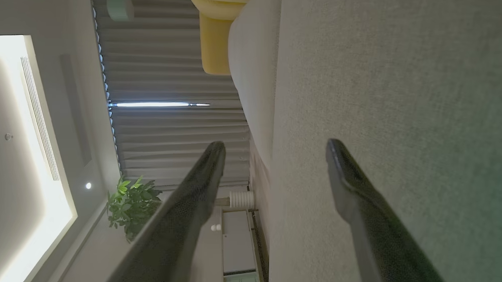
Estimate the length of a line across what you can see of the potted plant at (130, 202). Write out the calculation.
Real size ≈ 65.4 cm
Edge pixels: (113, 225), (146, 183)
Size in pixels = √((146 - 113)² + (225 - 183)²) = 53 px
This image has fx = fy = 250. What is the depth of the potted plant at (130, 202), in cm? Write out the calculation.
Depth = focal length · real size / size in pixels = 250 · 65.4 / 53 = 308.5 cm
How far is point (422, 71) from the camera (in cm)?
12.1
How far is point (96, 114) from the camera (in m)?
3.389
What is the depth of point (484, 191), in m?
0.097
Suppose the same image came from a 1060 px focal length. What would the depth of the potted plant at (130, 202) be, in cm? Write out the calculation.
Depth = focal length · real size / size in pixels = 1060 · 65.4 / 53 = 1308.0 cm
